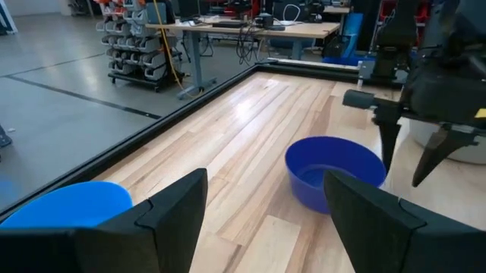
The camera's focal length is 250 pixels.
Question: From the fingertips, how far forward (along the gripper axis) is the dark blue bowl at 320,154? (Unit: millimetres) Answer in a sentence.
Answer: Moving straight along its axis, the tool tip reaches the level of the dark blue bowl at 320,154 after 231 millimetres.

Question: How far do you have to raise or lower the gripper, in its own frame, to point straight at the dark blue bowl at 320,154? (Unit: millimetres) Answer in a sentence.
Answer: For the arm to point straight at the dark blue bowl at 320,154, its up/down shift in the tool frame is 88 millimetres down.

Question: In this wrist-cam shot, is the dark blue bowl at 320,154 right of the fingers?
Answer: yes

